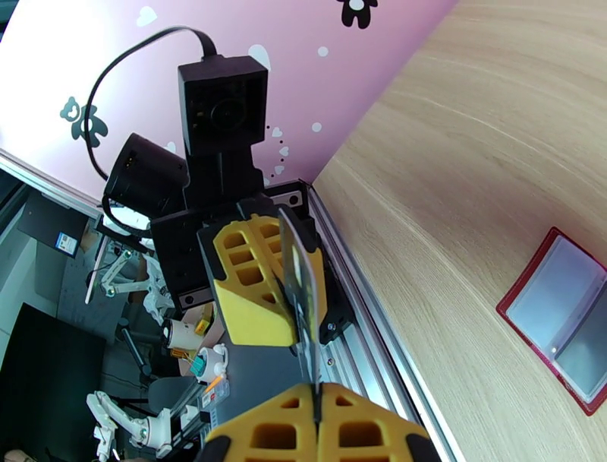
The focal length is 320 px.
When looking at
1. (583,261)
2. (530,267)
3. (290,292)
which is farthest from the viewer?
(530,267)

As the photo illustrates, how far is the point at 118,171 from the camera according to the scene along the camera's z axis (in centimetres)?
19.4

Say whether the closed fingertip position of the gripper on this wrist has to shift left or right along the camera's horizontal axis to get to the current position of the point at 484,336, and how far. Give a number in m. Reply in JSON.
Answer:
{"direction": "right", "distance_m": 0.166}

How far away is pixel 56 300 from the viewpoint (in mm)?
2338

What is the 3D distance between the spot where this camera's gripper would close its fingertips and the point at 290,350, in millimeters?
427

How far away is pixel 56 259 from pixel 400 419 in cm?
320.6

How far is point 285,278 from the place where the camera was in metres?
0.124

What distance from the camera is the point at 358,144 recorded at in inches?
23.58

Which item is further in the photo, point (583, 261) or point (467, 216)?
point (467, 216)

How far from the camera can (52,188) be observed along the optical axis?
0.573 m

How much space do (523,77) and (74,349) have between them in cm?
348.4

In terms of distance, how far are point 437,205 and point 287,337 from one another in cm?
32.6

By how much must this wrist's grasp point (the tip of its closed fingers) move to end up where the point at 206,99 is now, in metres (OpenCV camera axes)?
(-0.053, -0.113, 0.042)

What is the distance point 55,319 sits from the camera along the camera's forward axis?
2237 millimetres

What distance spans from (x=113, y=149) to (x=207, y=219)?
0.607 m

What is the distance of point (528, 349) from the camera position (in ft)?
0.751

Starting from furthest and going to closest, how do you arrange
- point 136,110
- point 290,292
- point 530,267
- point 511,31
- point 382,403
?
point 136,110, point 511,31, point 382,403, point 530,267, point 290,292

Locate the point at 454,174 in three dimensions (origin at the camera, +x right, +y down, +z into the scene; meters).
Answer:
(0.182, -0.084, 0.385)

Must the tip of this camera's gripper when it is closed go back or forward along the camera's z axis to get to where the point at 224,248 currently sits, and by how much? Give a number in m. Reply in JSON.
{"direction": "forward", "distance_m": 0.058}

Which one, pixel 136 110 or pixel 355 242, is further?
pixel 136 110

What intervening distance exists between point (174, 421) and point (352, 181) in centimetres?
81.3

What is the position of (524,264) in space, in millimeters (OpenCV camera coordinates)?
(209, 26, 266)

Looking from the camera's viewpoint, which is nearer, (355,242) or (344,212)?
(355,242)

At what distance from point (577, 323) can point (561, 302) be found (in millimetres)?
27

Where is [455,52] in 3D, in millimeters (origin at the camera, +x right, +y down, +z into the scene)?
(255, -337, 461)

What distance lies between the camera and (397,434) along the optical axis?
0.062 metres

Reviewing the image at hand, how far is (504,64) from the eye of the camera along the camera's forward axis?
35.9 centimetres
